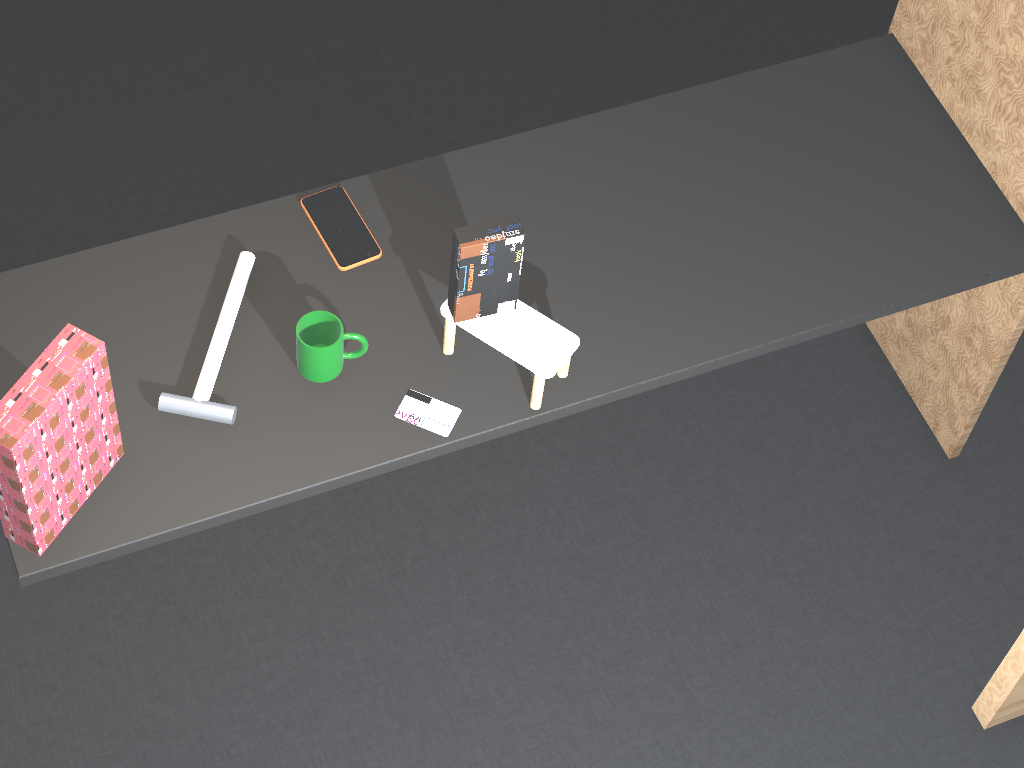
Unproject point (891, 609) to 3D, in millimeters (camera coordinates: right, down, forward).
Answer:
(673, 400, 3421)

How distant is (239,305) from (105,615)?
27.72 inches

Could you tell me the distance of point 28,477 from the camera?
251.8 centimetres

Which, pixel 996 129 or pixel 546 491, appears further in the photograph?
pixel 546 491

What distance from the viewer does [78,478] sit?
2.665 metres

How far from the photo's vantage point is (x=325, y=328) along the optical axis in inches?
112.65

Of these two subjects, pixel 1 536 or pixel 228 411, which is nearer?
pixel 228 411

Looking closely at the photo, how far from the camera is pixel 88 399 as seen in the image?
257.5 centimetres

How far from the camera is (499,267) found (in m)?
2.741

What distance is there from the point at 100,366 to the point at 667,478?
4.254 ft

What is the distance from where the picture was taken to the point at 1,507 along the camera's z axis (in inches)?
102.51

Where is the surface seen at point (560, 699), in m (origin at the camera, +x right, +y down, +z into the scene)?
(0.082, 0.536, 3.277)

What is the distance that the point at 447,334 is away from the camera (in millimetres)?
2865

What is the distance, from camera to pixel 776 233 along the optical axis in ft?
10.129

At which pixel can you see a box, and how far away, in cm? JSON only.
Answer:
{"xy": [485, 268], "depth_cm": 273.1}

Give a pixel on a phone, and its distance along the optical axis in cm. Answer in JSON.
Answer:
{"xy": [341, 228], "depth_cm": 301.6}

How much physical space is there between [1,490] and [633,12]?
2.105 m

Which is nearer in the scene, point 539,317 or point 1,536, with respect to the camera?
point 539,317

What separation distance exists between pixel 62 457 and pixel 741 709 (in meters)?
1.303
